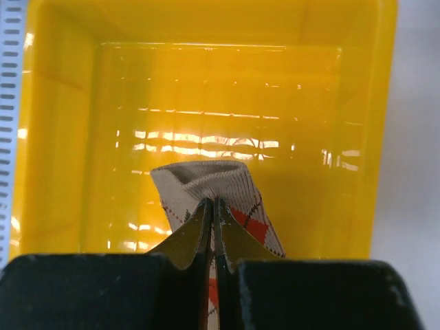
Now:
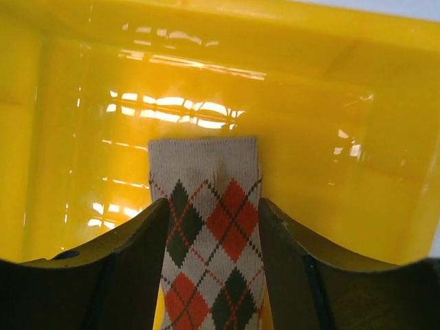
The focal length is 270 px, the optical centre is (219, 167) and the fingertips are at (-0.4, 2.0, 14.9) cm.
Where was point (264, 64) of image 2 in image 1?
[256, 37]
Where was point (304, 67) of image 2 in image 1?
[283, 33]
